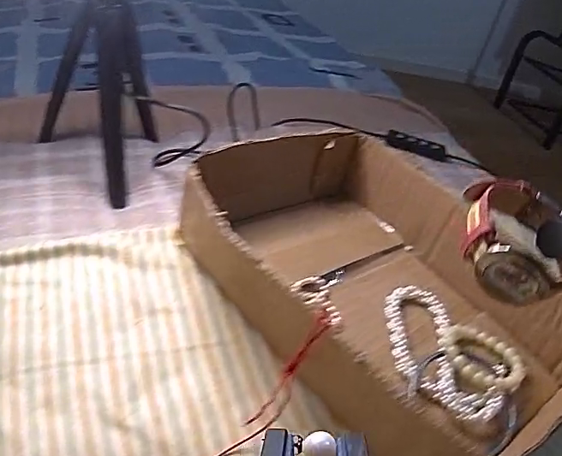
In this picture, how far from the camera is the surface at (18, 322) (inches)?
11.1 in
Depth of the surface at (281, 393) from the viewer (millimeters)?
282 mm
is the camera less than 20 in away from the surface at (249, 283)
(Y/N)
Y
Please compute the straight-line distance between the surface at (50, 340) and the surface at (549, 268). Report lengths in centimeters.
26.1 cm
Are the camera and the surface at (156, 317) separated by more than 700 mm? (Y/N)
N
